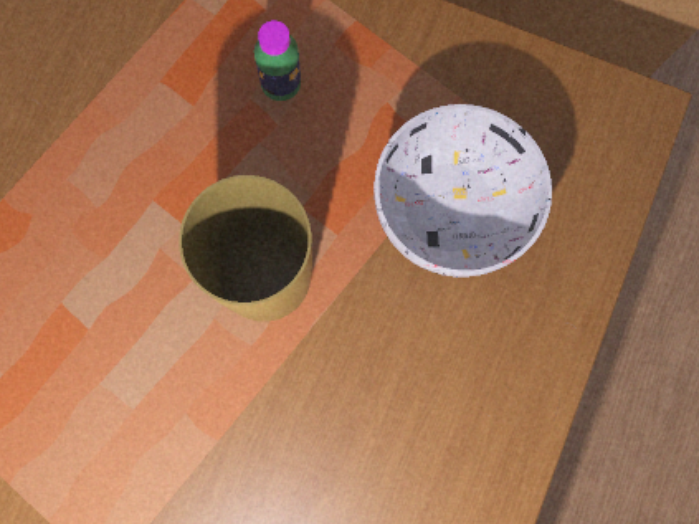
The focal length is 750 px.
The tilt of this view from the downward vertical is 10°.
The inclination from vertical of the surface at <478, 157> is 40°.
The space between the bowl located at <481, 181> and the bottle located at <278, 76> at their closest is 5.0 in.
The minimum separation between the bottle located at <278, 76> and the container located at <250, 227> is 5.6 in.
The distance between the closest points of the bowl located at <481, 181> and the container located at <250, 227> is 2.8 in.
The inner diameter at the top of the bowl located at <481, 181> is 6.3 in.
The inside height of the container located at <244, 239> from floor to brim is 7.3 in.
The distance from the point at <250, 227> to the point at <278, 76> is 6.2 in.
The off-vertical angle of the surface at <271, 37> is 89°.
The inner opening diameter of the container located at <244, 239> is 4.0 in.
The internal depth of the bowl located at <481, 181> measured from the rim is 3.0 in.
